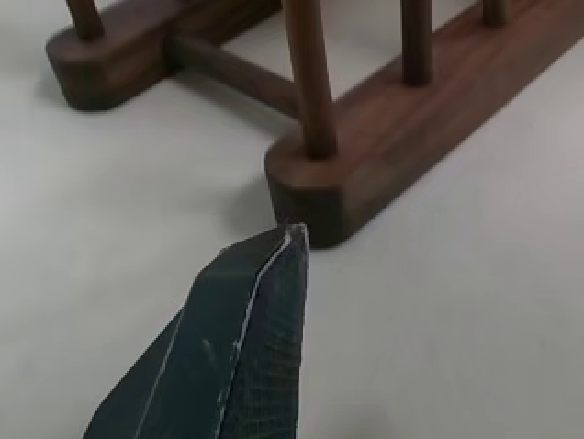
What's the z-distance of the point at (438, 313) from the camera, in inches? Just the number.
6.4
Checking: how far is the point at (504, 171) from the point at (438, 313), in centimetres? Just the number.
5.3
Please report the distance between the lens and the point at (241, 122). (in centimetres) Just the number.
22.2
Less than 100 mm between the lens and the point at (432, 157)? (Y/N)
N
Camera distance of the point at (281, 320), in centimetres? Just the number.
8.7
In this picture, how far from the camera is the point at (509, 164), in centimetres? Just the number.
19.5
